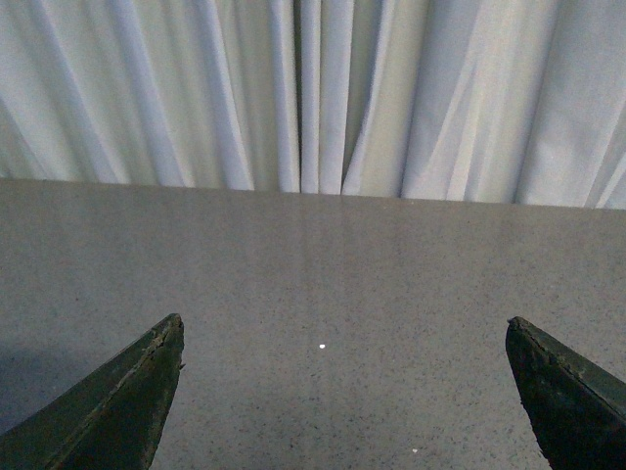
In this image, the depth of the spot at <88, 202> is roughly 0.70m.
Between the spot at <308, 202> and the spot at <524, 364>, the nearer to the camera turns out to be the spot at <524, 364>.
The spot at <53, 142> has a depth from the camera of 0.75m.
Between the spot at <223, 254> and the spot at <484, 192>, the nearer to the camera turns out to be the spot at <223, 254>.
